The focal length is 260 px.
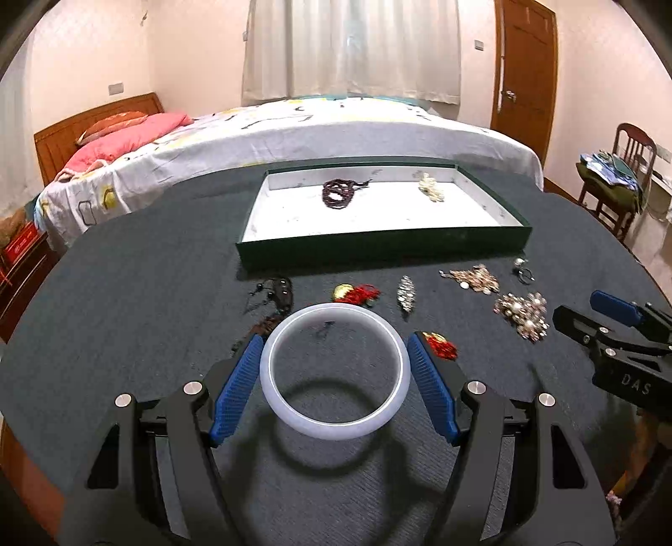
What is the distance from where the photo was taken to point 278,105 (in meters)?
1.346

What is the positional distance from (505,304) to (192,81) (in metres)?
2.421

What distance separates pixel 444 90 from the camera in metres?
1.526

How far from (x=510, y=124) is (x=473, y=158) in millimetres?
1924

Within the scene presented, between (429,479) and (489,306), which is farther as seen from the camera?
(489,306)

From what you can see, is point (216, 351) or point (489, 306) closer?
point (216, 351)

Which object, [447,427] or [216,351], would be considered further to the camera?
[216,351]

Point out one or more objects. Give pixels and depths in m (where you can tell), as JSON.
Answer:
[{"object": "silver brooch", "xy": [405, 293], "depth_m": 0.209}, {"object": "green tray", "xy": [378, 244], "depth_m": 0.236}, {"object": "gold chain", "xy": [475, 279]}, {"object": "ring", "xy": [523, 271]}, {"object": "red tassel", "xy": [357, 293], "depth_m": 0.208}, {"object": "dark bead bracelet", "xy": [338, 193]}]

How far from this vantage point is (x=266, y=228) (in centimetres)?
30.3

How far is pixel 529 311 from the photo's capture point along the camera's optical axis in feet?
0.578

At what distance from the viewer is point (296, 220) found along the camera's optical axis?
1.042 feet

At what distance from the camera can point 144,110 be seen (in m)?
1.332

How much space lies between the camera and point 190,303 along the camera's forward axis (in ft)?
0.701

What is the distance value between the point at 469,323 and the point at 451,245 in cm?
8.9

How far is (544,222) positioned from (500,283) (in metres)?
0.235

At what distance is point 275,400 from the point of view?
0.307 ft

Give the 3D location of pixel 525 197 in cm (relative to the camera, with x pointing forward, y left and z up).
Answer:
(40.9, -38.6, 15.1)

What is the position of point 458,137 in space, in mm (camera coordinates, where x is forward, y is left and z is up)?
(554, -318, 349)
